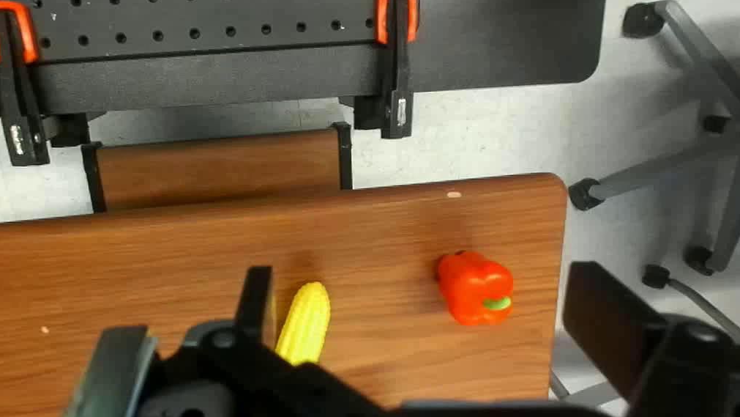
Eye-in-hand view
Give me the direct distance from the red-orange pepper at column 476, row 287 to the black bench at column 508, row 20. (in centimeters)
22.3 centimeters
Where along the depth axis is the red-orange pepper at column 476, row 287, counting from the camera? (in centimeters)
38.2 centimeters
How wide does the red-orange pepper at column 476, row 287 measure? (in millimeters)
54 millimeters
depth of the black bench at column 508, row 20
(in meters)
0.438 meters
